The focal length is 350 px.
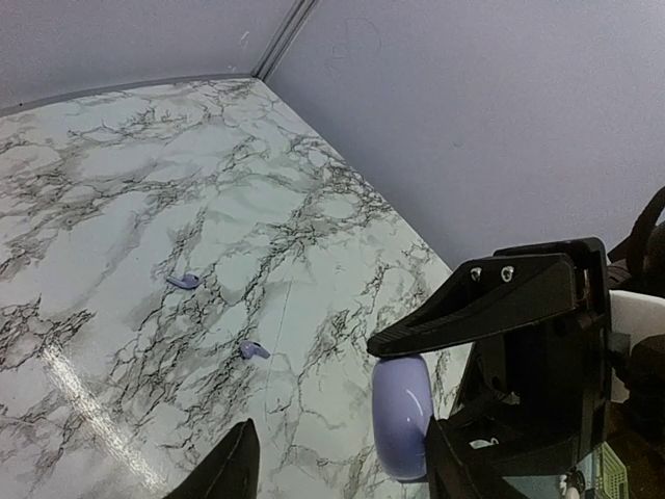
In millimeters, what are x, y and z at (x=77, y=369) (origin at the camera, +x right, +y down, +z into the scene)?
(-223, 96, 231)

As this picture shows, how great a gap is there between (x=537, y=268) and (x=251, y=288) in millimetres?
329

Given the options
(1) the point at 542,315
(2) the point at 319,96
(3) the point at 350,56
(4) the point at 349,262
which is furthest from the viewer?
(2) the point at 319,96

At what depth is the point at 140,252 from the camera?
33.2 centimetres

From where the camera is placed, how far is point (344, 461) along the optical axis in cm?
32.6

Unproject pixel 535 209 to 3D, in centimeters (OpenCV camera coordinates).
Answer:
(38.1, -9.1, 60.3)

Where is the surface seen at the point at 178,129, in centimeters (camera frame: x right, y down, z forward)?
(-24.3, -19.2, 47.0)

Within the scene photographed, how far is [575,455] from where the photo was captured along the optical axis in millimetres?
110

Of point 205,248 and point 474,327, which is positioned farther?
point 205,248

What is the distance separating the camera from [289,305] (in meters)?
0.410

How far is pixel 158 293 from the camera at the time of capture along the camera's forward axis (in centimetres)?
31.9

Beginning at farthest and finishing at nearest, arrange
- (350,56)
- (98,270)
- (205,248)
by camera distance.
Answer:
(350,56) → (205,248) → (98,270)

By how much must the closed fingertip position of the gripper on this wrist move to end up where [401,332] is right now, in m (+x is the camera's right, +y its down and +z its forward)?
(0.021, -0.026, 0.029)

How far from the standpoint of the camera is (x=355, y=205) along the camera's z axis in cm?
62.0

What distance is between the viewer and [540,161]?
0.564 metres

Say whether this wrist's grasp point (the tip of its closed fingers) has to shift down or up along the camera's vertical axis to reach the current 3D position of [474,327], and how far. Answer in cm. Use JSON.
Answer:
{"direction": "up", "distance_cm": 2.8}

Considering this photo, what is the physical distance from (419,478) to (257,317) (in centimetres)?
29.1

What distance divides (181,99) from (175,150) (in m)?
0.141

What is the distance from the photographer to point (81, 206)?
31.2 cm

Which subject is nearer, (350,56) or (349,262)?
(349,262)

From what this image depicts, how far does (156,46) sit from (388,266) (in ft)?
1.791

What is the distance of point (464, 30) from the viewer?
1.738 feet

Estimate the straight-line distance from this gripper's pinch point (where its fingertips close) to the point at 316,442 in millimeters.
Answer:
268

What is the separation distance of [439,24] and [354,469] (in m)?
0.721

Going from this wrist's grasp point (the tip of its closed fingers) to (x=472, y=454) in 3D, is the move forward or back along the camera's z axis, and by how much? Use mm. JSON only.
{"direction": "back", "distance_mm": 23}

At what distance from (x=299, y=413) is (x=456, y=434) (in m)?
0.287

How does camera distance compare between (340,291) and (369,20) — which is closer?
(340,291)
